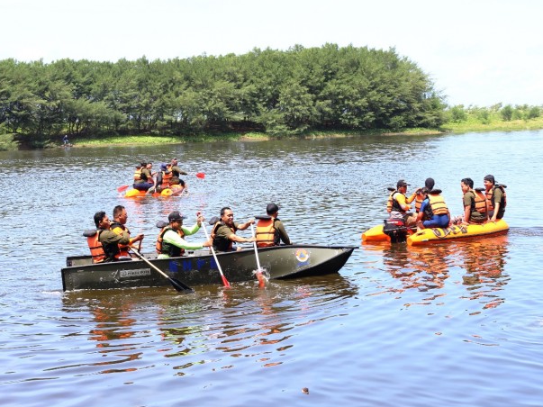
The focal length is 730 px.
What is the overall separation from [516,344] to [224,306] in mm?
5567

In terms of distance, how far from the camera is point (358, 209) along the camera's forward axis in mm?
26945

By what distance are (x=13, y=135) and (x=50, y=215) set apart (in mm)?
54749

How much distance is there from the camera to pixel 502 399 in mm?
9214

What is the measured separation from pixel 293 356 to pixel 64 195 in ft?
80.7

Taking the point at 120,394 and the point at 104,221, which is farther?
the point at 104,221

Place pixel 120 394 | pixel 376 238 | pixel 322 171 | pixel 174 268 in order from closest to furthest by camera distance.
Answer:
pixel 120 394 < pixel 174 268 < pixel 376 238 < pixel 322 171

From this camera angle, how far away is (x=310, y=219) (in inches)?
974

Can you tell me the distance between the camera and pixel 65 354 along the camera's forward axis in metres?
11.5

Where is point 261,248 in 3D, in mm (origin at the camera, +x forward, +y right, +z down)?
(15896, -214, 964)

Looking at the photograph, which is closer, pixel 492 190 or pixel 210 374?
pixel 210 374

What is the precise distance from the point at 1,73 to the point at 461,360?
76386 millimetres

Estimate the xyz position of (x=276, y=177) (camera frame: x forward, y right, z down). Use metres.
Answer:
(39.49, 0.24, -1.38)

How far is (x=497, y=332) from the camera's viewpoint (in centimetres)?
1184

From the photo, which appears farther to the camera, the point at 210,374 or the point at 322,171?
the point at 322,171

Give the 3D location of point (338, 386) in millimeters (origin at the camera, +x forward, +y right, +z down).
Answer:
(9767, 885, 2435)

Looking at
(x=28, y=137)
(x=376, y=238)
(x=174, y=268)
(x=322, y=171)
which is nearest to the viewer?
(x=174, y=268)

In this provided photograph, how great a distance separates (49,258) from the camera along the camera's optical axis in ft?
63.5

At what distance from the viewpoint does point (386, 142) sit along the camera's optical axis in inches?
2790

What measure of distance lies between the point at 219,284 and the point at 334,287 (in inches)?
98.3

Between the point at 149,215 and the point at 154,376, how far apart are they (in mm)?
17276

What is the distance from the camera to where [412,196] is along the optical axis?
67.5 feet

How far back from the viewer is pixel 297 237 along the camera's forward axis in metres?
21.4
